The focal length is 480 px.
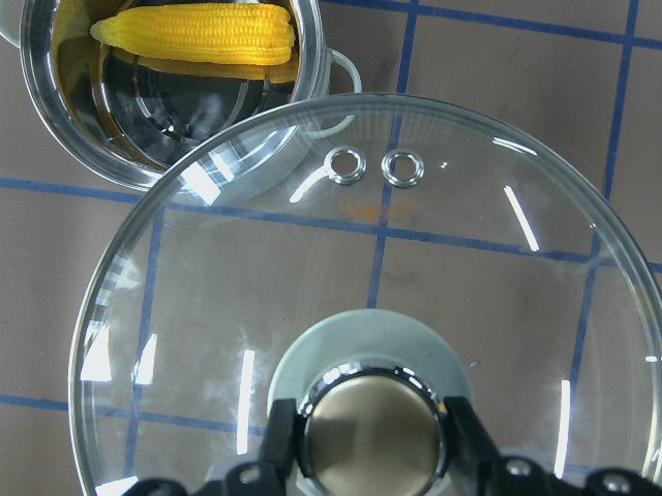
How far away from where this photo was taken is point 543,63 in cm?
50.9

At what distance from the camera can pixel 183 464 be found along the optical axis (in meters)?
0.215

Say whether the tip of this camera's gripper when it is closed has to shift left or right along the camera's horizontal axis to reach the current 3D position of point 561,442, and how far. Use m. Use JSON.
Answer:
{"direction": "right", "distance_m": 0.124}

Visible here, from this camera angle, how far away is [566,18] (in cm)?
50.6

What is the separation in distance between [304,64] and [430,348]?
0.290m

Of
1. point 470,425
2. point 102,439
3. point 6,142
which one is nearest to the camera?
point 470,425

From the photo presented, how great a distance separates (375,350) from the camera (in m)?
0.162

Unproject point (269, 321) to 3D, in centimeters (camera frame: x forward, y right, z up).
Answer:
(23.5, -3.3, -3.8)

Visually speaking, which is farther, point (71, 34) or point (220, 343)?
point (71, 34)

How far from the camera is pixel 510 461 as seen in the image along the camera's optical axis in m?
0.112

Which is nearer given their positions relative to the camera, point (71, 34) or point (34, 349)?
point (71, 34)

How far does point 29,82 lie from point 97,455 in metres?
0.309

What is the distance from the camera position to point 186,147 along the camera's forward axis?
1.565 ft

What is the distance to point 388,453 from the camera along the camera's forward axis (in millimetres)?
137

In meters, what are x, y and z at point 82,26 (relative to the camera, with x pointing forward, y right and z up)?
(0.420, -0.225, 0.193)

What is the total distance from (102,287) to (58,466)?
44.1cm

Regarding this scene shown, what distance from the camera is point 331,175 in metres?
0.231

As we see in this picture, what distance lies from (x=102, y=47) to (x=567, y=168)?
0.431 metres

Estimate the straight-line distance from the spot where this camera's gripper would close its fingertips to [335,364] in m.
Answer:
0.023

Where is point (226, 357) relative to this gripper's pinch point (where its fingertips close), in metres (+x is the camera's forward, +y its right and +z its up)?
(0.069, -0.064, 0.006)

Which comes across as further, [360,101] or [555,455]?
[555,455]

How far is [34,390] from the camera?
0.524m

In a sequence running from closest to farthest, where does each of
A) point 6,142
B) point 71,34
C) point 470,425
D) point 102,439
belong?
point 470,425 < point 102,439 < point 71,34 < point 6,142

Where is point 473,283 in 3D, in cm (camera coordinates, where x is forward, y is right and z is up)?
(49.3, 14.0, -4.0)

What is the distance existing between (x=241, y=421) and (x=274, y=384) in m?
0.067

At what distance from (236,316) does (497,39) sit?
0.433 metres

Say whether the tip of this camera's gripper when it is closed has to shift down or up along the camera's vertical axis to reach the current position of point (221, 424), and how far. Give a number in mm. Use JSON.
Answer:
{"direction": "down", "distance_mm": 23}
